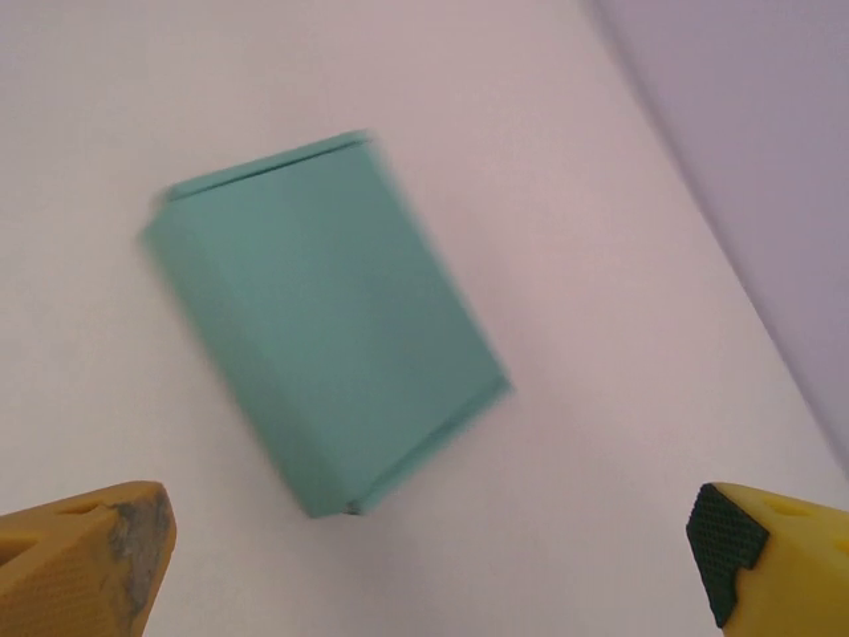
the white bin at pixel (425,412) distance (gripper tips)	Not visible
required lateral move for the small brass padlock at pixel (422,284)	Can't see any small brass padlock
